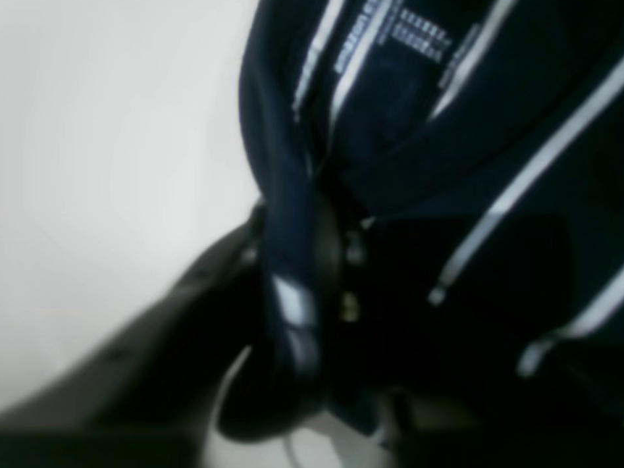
(1) Between the point at column 56, row 232 and the point at column 37, row 339, which is nearer the lens?
Solution: the point at column 56, row 232
(2) Between the point at column 54, row 278 and the point at column 187, row 207, which is nearer the lens?
Solution: the point at column 187, row 207
(3) depth from camera for the point at column 176, row 163
Solution: ~11.4 cm
